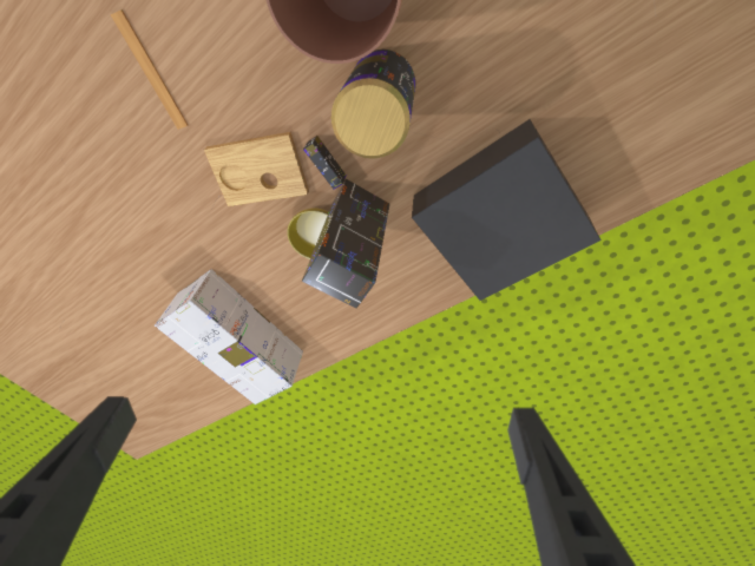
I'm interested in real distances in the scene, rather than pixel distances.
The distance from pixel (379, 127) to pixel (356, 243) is 0.12 metres.
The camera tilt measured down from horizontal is 53 degrees.
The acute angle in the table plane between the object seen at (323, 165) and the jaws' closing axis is 56 degrees.
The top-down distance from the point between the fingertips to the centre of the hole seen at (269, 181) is 0.21 metres.
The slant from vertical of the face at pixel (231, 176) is 90 degrees.
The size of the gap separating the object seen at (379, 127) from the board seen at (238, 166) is 0.08 metres.
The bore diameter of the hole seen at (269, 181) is 0.02 metres.
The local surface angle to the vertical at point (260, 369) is 89 degrees.
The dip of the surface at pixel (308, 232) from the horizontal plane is 0 degrees.
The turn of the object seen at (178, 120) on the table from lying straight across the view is 70 degrees.
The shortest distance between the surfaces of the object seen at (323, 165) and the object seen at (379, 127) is 0.06 metres.
